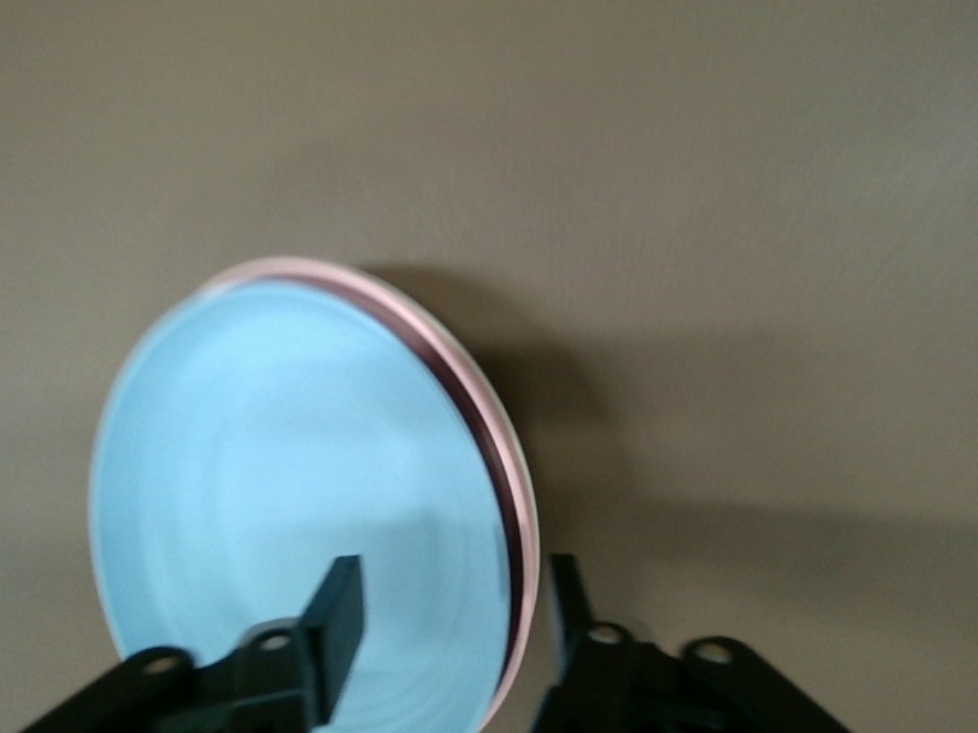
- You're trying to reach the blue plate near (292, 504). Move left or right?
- left
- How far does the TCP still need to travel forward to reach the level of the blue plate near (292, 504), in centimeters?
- 6.0 centimeters
